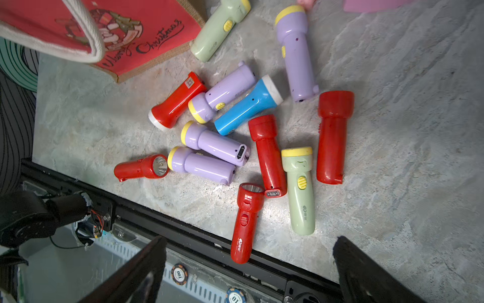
distance from camera to the pale green flashlight at (296, 157) (cm)	24.4
distance from camera to the lilac flashlight at (199, 138) (cm)	29.7
distance from camera to the red flashlight at (336, 102) (cm)	22.9
the pale green flashlight at (296, 157) real-world length (cm)	11.9
the pale green flashlight at (296, 157)_width (cm)	3.6
